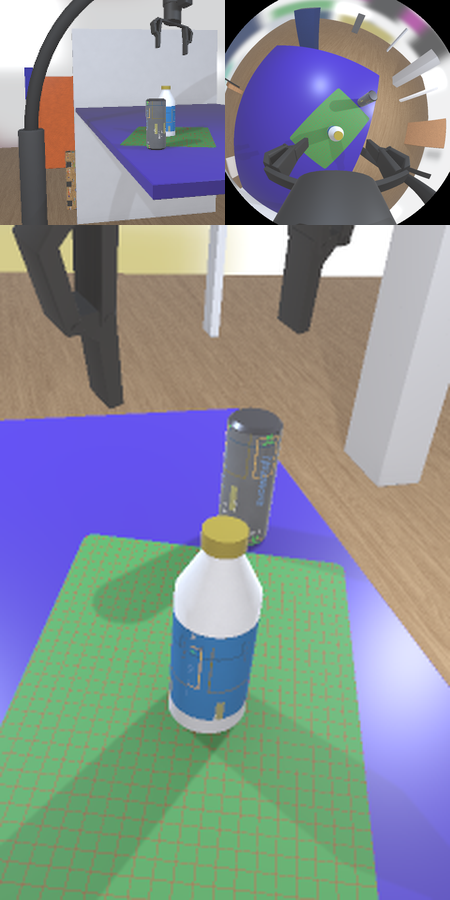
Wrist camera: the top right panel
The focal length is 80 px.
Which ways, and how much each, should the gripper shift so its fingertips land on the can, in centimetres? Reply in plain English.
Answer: 13.9 cm to the right, 11.4 cm up and 21.4 cm forward.
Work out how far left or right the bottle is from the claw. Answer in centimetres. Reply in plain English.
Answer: Just about 0.2 cm to the left.
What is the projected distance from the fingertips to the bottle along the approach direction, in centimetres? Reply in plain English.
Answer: The bottle: 11.3 cm.
